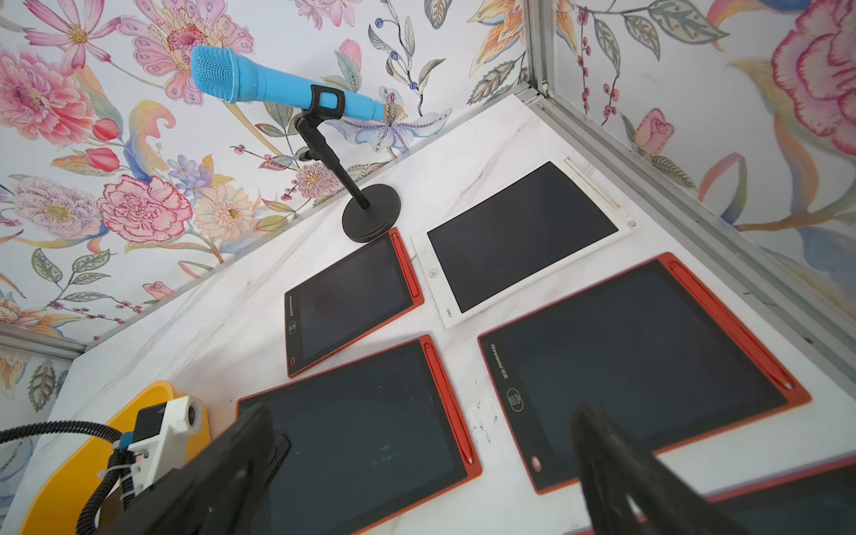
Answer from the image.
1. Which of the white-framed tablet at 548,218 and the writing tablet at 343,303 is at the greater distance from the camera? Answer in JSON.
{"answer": "writing tablet"}
